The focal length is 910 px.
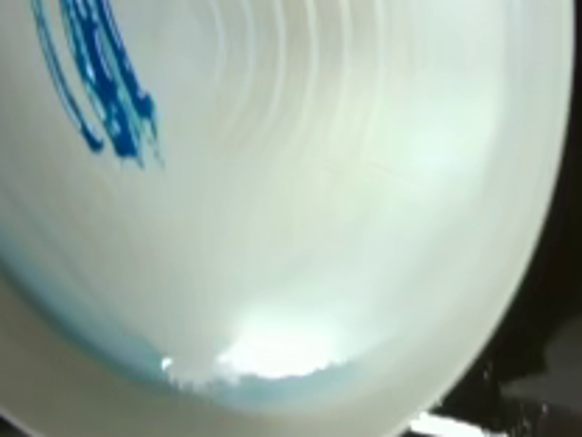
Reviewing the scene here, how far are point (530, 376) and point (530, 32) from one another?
63 millimetres

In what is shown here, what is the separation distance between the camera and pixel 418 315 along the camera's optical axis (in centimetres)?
17.0

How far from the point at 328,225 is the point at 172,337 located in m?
0.052

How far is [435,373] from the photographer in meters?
0.156

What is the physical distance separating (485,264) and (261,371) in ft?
0.207

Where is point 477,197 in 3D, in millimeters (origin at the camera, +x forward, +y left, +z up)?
(161, -34, 4)

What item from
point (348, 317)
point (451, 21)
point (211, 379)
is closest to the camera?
point (451, 21)

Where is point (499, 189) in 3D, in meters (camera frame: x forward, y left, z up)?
(0.157, -0.037, 0.005)

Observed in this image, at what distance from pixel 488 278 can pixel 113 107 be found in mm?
94

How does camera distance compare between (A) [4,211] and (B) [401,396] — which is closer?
(B) [401,396]

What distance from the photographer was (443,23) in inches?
6.30

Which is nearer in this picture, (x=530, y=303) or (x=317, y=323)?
(x=530, y=303)

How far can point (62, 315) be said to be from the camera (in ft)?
0.754

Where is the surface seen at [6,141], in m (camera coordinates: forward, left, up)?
(0.229, 0.063, 0.017)

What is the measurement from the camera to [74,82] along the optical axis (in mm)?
211

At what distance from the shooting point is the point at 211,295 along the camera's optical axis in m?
0.202

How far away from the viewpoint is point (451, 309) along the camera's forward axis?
0.527ft

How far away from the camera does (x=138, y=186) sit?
0.208 m

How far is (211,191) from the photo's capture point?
196 mm

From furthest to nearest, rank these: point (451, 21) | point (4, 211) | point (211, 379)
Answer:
point (4, 211) → point (211, 379) → point (451, 21)

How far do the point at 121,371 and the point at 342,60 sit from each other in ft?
0.311

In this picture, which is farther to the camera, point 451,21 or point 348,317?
point 348,317

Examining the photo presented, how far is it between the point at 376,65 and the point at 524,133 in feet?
0.103
